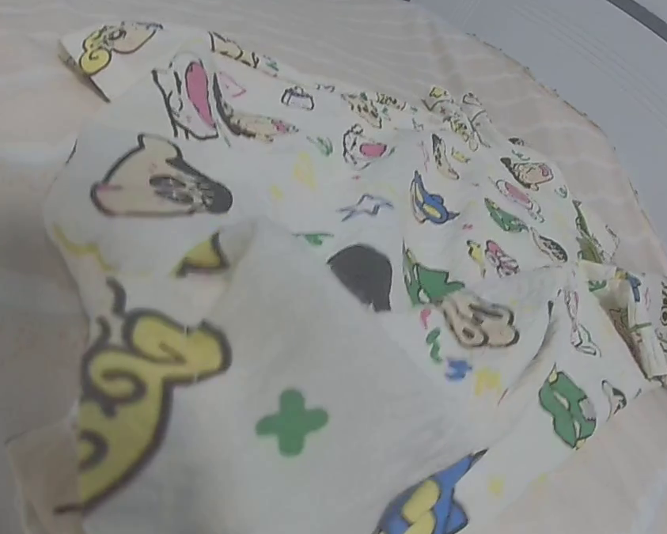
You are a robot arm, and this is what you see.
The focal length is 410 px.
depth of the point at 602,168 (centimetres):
71.1
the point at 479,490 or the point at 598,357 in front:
point at 479,490
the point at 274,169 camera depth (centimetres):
17.2
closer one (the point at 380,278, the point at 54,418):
point at 54,418
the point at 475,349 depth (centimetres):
11.9
